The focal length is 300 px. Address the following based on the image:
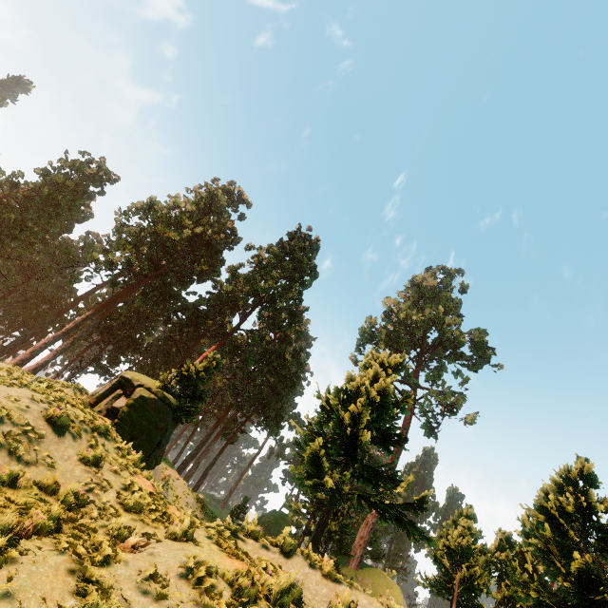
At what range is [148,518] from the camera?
23.9 feet

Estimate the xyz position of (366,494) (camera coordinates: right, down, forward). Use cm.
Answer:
(226, 693, 1105)

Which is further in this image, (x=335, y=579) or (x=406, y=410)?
(x=406, y=410)

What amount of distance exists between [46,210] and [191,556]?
5770 cm

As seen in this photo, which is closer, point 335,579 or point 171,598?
point 171,598

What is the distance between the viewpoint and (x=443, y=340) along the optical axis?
4884 centimetres

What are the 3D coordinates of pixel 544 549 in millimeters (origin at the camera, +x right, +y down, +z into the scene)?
(6888, 7024, 8695)

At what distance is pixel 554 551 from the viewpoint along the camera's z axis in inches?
348

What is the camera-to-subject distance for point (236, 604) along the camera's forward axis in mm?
5090

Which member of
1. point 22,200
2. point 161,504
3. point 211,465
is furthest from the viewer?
point 22,200

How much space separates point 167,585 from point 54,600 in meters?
1.63

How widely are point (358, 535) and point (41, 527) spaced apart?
41.2m

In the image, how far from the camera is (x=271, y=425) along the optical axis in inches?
1574

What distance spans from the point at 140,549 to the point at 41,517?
1.78 metres

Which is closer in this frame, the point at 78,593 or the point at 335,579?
the point at 78,593

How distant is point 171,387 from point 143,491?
7264 millimetres

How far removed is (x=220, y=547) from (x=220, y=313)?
1462 inches

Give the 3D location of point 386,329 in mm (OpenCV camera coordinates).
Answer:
(14453, 4428, 53469)

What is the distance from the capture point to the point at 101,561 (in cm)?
482

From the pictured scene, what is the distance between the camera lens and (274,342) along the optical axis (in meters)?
45.2

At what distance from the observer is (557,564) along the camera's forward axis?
8.45 metres

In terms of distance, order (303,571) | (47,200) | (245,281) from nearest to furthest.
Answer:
(303,571) < (245,281) < (47,200)

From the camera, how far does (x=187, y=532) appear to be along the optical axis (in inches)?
276
